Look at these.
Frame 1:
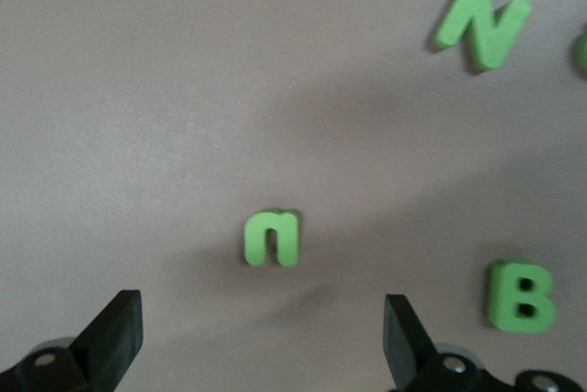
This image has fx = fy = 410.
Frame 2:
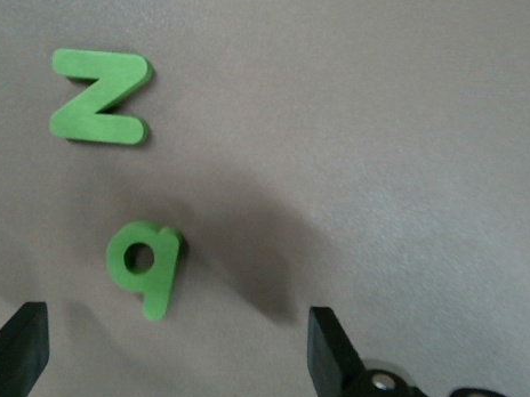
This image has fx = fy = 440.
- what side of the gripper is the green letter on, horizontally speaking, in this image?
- left
